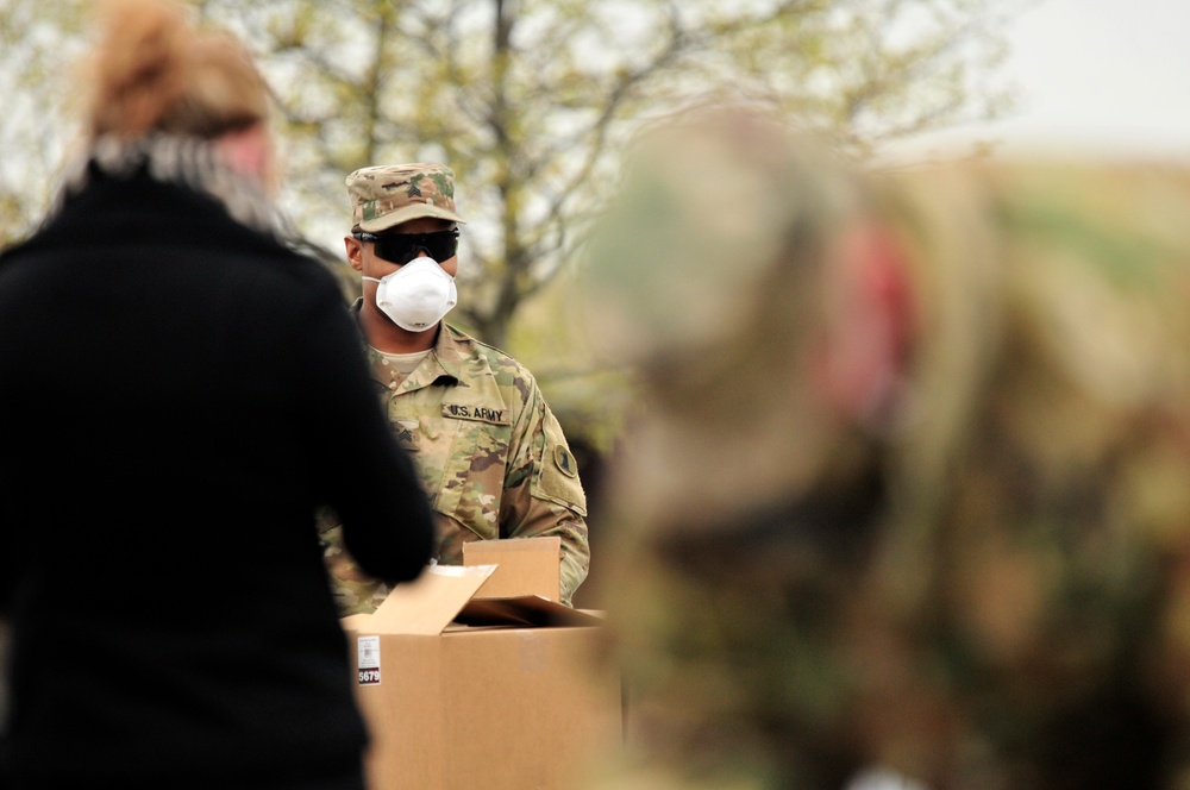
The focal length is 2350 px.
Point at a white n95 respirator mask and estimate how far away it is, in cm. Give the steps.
Position in the image: (417, 294)
Opposite edges: (376, 300), (455, 289)
Size in the image = √((455 − 376)² + (300 − 289)²) = 80 px
True size ≈ 13.3 cm
Distance = focal length × true size / size in the image = 2350 × 13.3 / 80 = 390.7 cm
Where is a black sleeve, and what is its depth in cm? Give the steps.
Position in the image: (363, 455)
Opposite edges: (320, 312), (401, 581)
Size in the image = √((401 − 320)² + (581 − 312)²) = 281 px
True size ≈ 30.1 cm
Distance = focal length × true size / size in the image = 2350 × 30.1 / 281 = 251.7 cm
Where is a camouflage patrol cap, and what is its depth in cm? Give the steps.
Position in the image: (400, 194)
Opposite edges: (351, 200), (453, 189)
Size in the image = √((453 − 351)² + (200 − 189)²) = 103 px
True size ≈ 17.3 cm
Distance = focal length × true size / size in the image = 2350 × 17.3 / 103 = 394.7 cm
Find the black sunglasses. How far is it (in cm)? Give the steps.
Position in the image: (413, 245)
Opposite edges: (352, 234), (457, 245)
Size in the image = √((457 − 352)² + (245 − 234)²) = 106 px
True size ≈ 17.8 cm
Distance = focal length × true size / size in the image = 2350 × 17.8 / 106 = 394.6 cm
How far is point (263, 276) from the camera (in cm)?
250.3
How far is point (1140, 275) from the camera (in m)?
1.98
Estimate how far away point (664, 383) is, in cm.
201.2
